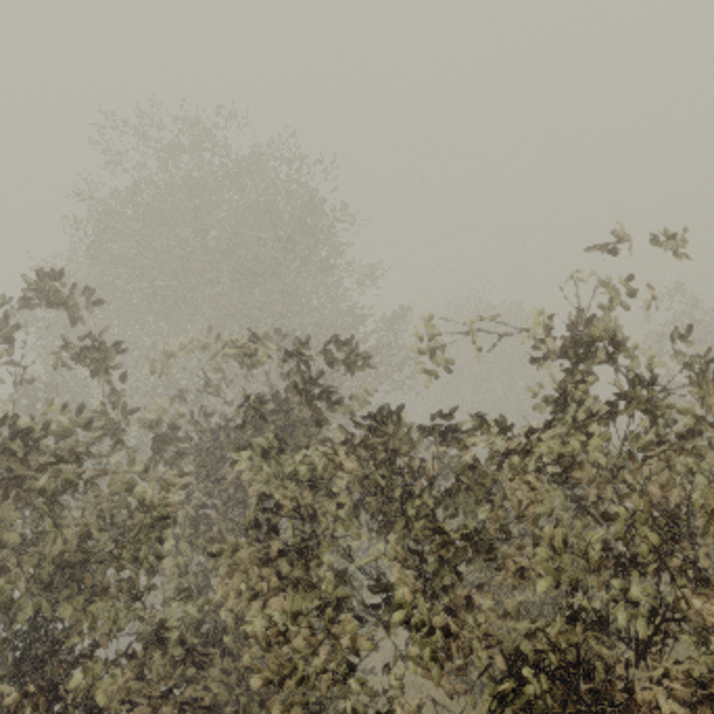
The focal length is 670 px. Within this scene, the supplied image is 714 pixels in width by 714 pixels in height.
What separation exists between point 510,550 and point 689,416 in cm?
194

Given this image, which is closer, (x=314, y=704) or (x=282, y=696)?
(x=314, y=704)

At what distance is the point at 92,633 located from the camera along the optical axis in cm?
684

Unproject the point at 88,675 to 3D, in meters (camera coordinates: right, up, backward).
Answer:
(-2.11, -2.45, -6.02)

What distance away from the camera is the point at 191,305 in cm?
2229

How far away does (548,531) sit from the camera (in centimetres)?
494

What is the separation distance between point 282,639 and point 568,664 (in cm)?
210

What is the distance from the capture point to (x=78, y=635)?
7.47 m

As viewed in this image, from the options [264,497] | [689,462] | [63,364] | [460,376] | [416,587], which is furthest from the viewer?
[460,376]

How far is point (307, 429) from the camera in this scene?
9300mm

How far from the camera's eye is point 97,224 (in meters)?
20.1

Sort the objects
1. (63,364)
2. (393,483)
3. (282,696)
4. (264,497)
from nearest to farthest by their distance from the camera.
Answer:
(264,497)
(393,483)
(63,364)
(282,696)

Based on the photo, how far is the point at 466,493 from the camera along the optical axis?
21.3 ft

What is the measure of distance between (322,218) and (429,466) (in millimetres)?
15594

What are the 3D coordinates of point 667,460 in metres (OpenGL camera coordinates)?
(2.38, -0.76, -5.21)

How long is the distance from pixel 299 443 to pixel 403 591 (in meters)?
4.69

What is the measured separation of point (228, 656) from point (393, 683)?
3.43m

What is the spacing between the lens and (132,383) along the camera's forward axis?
71.5 ft

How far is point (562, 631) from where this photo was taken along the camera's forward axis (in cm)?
537

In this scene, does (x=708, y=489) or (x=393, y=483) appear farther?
(x=393, y=483)

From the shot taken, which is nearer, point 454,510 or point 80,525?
point 454,510

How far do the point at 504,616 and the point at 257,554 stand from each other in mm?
2134
